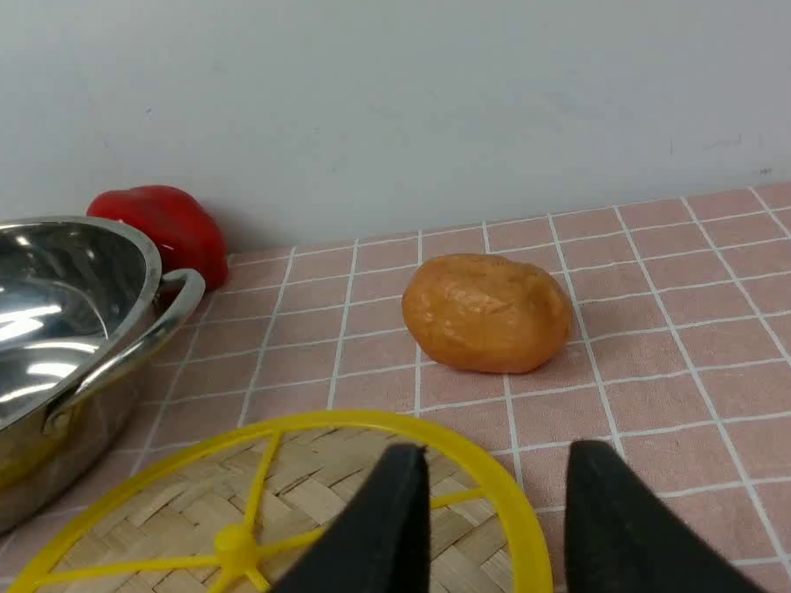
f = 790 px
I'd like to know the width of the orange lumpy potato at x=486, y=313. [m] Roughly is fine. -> It measures about 0.06 m.
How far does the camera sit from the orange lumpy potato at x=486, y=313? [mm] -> It's 402 mm away.
